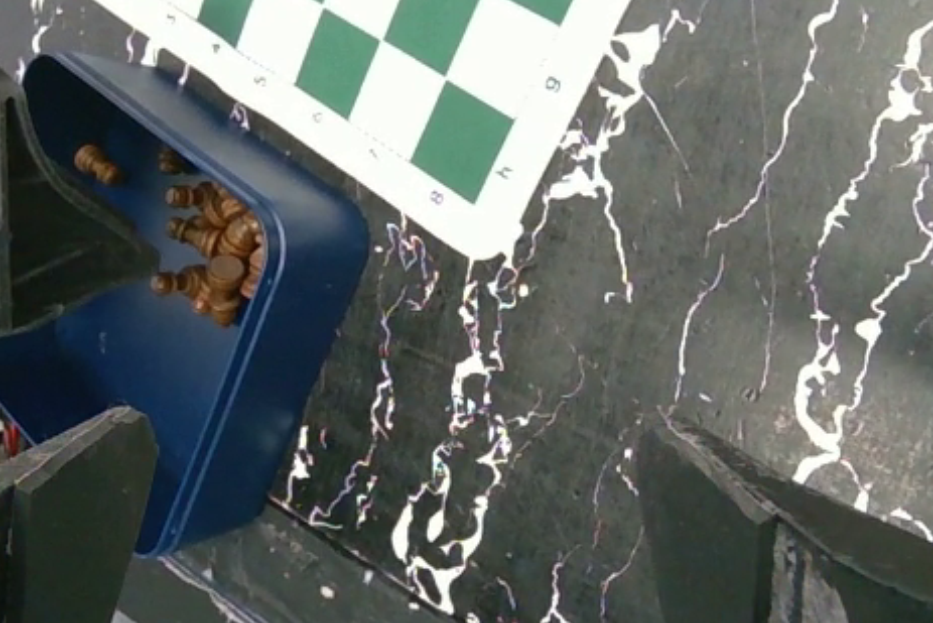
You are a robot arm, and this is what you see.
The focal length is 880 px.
[INFO] jaw tips to the tray seen at (182, 418) forward along the gripper's pointing direction: 6.9 inches
